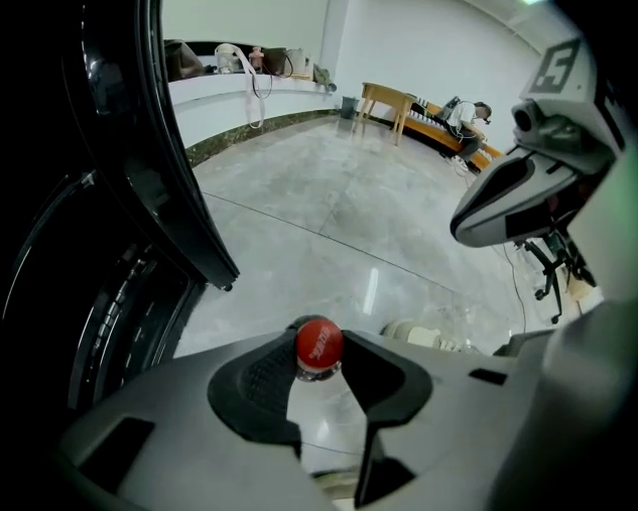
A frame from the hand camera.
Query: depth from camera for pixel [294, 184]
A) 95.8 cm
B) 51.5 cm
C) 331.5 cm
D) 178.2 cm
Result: B) 51.5 cm
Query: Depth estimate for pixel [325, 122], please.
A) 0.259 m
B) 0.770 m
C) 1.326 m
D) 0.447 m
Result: C) 1.326 m
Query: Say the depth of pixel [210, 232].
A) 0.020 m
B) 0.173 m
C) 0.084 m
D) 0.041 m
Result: B) 0.173 m
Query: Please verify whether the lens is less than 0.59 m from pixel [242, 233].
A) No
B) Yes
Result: B) Yes
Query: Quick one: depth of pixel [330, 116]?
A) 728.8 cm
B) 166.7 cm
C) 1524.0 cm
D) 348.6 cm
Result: B) 166.7 cm
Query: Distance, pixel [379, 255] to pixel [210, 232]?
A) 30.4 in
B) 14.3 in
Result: B) 14.3 in
